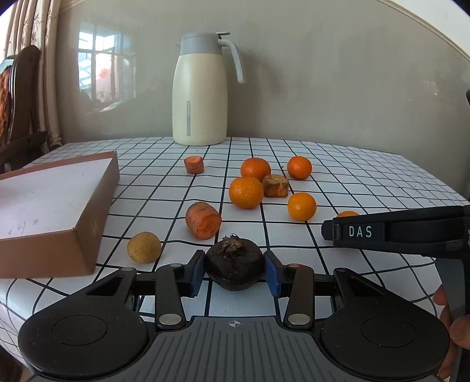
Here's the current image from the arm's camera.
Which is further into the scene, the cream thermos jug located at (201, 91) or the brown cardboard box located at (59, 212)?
cream thermos jug
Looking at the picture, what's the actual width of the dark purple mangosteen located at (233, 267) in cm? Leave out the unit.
3.6
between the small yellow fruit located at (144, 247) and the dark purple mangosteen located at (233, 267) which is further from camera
small yellow fruit
